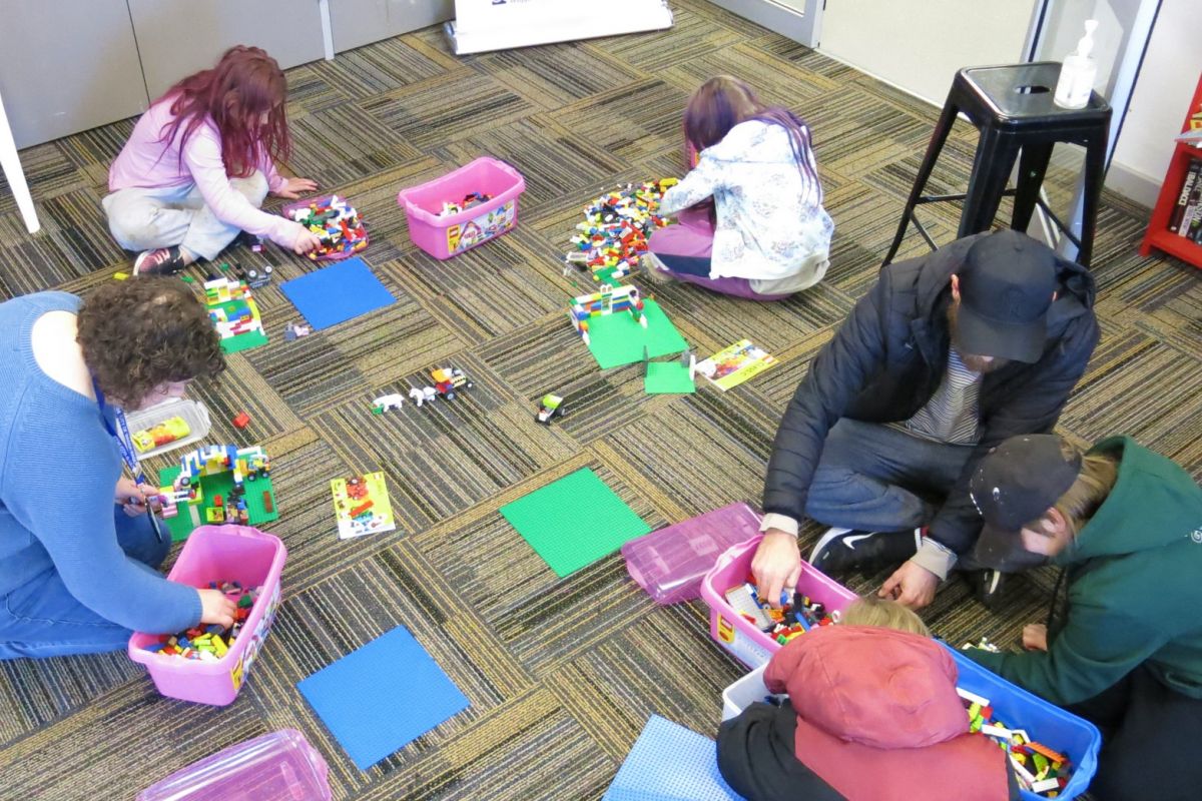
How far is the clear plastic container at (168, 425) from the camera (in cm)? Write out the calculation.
Endpoints: (131, 439), (209, 412)
Physical span ≈ 21.0 cm
Span in the image = √((209 − 131)² + (439 − 412)²) = 83 px
Focal length ≈ 1090 px
Depth = focal length × physical span ÷ span in the image = 1090 × 21.0 ÷ 83 = 275.8 cm
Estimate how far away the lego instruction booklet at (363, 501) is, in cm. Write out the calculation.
Endpoints: (357, 475), (367, 535)
Physical span ≈ 14.6 cm
Span in the image = √((367 − 357)² + (535 − 475)²) = 61 px
Depth = focal length × physical span ÷ span in the image = 1090 × 14.6 ÷ 61 = 260.9 cm
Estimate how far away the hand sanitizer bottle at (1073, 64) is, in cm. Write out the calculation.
Endpoints: (1091, 19), (1069, 109)
Physical span ≈ 23.8 cm
Span in the image = √((1091 − 1069)² + (109 − 19)²) = 93 px
Depth = focal length × physical span ÷ span in the image = 1090 × 23.8 ÷ 93 = 278.9 cm
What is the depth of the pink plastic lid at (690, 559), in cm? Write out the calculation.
Endpoints: (626, 569), (760, 521)
Physical span ≈ 32.6 cm
Span in the image = √((760 − 626)² + (569 − 521)²) = 142 px
Depth = focal length × physical span ÷ span in the image = 1090 × 32.6 ÷ 142 = 250.2 cm
